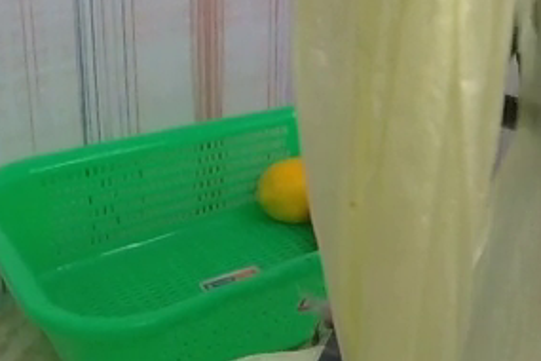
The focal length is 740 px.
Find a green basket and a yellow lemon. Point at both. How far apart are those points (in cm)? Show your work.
Green basket: at (135, 247), depth ≈ 66.7 cm
Yellow lemon: at (283, 183), depth ≈ 71.1 cm
Offset in the image plane ≈ 13.9 cm
Depth offset = 71.1 - 66.7 = 4.4 cm
Distance = √(offset in the image plane² + depth offset²) = √(13.9² + 4.4²) = 14.6 cm
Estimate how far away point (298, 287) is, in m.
0.515
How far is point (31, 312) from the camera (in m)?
0.428
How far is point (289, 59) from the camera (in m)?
0.847
